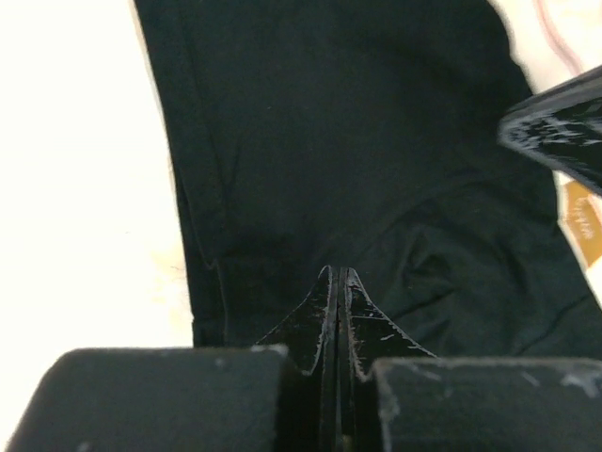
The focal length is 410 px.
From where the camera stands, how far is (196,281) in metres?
0.18

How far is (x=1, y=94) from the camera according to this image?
6.45 inches

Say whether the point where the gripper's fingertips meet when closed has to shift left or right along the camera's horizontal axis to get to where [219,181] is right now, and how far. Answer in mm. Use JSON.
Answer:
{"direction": "left", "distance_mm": 48}

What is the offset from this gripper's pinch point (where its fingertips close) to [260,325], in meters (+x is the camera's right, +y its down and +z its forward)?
(-0.032, 0.025, 0.033)

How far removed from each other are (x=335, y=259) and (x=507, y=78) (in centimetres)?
13.0

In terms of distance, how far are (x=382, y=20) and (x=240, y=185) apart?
10.2 centimetres

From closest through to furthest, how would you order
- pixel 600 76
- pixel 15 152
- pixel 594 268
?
pixel 600 76, pixel 15 152, pixel 594 268

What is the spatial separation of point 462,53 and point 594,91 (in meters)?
0.09

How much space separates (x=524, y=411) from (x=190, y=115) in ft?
0.55

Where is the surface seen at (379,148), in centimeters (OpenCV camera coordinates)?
(3.7, -3.6, 18.7)

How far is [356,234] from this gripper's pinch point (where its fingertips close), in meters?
0.04

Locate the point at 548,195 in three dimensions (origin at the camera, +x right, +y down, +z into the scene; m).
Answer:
(0.132, -0.016, 0.205)

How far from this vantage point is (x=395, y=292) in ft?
0.63

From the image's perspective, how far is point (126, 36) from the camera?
171mm

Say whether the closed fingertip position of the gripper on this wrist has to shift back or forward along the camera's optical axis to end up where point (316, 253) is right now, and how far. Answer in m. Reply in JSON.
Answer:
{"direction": "forward", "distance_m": 0.037}

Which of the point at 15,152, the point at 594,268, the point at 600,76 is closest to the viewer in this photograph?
the point at 600,76

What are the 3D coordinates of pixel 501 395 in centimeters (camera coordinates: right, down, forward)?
(1.6, 1.4, 3.2)

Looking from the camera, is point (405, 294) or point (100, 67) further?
point (405, 294)

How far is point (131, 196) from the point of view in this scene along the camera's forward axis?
174 mm

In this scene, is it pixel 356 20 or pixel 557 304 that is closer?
pixel 356 20

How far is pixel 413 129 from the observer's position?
191 mm

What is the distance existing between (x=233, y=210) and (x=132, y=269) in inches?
1.89

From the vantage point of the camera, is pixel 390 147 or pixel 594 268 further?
pixel 594 268

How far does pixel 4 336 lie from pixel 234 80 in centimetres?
13.7

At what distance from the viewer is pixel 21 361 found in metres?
0.17

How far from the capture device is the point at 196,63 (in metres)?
0.17

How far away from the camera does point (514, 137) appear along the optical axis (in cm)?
15.6
